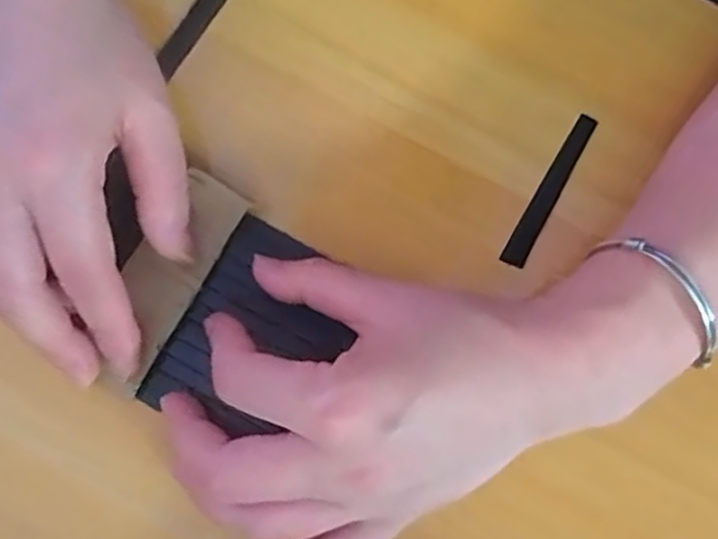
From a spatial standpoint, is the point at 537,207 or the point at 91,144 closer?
the point at 91,144

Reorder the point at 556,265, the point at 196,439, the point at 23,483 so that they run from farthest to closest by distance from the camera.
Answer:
the point at 23,483
the point at 556,265
the point at 196,439

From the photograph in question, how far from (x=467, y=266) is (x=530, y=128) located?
6.6 cm

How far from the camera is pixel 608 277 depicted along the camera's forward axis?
0.234 m

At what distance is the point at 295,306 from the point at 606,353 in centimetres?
10.9

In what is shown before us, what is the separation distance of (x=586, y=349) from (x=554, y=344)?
1.1 cm

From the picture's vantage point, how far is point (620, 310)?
0.222 m

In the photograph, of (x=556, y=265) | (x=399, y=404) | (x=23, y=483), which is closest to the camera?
(x=399, y=404)

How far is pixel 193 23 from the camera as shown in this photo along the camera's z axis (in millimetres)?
292

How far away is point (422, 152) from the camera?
0.291 m

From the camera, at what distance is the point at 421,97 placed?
29.5 cm

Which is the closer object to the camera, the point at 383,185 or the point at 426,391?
the point at 426,391

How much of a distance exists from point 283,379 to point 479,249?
0.104 metres

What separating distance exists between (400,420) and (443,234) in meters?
0.094

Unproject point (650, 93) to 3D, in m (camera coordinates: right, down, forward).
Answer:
(0.125, -0.075, 0.291)

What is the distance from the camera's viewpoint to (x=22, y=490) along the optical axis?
1.106ft

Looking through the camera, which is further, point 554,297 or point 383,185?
point 383,185

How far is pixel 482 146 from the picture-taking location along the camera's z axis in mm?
291

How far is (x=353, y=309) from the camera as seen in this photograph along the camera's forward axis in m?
0.243

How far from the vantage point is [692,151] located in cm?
25.9

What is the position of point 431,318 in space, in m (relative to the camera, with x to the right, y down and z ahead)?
(0.024, 0.016, 0.229)

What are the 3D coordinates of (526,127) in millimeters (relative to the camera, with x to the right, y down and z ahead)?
(71, -60, 291)

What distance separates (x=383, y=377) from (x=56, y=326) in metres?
0.113
